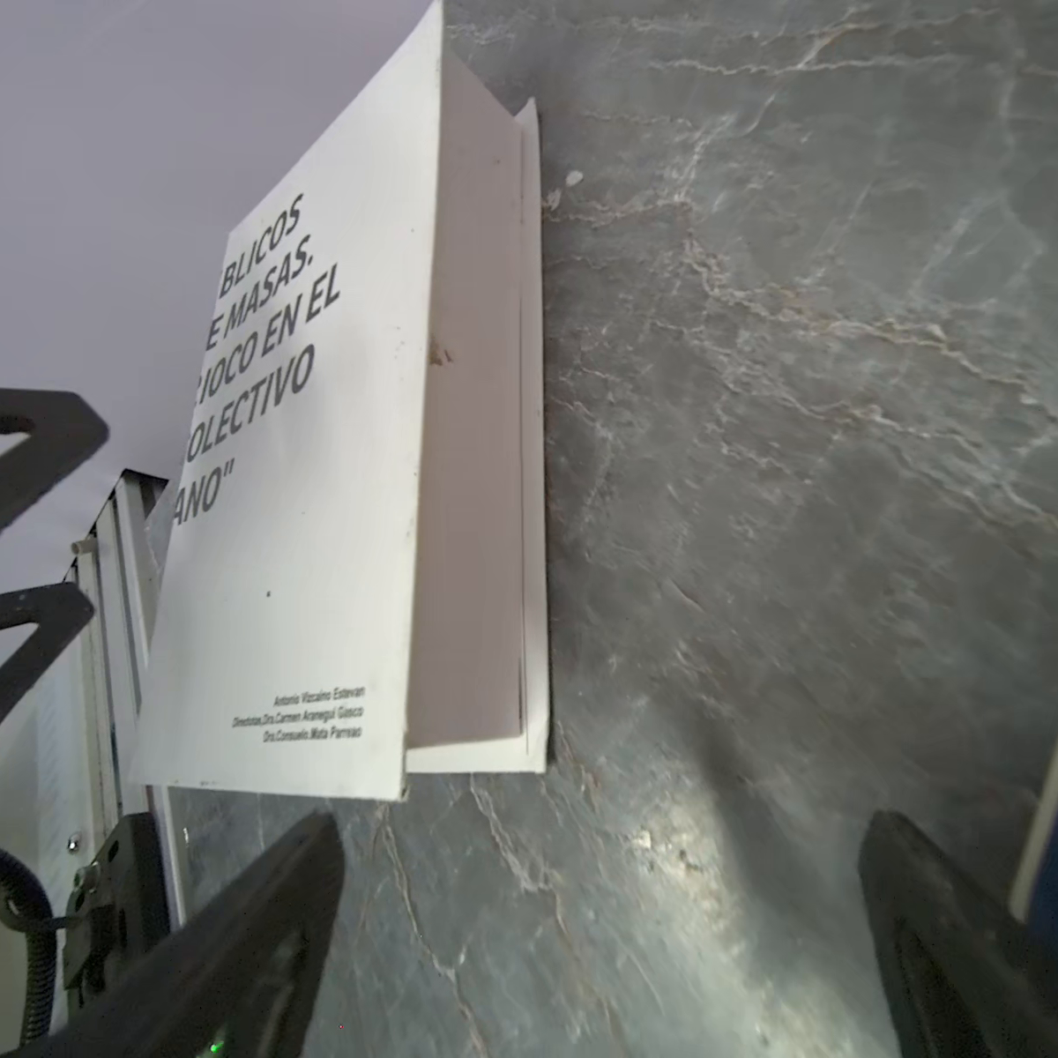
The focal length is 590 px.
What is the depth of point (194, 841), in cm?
25.3
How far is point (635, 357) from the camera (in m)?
0.17
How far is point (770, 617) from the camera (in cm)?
13.3
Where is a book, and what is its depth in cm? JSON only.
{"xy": [353, 629], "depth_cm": 14.6}
